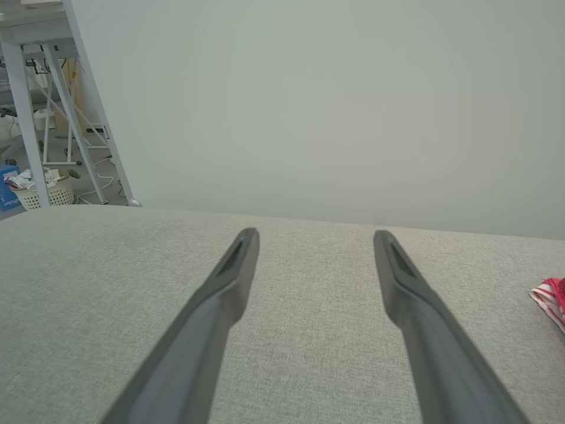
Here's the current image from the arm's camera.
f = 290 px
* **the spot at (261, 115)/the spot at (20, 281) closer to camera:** The spot at (20, 281).
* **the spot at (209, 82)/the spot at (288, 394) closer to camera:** The spot at (288, 394).
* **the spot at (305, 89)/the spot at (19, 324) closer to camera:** The spot at (19, 324).
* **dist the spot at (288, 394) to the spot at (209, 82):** 61.2 cm.
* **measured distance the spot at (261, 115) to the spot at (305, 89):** 11.4 cm.
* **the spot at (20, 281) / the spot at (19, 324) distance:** 8.8 cm.
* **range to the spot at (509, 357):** 21.9 cm.
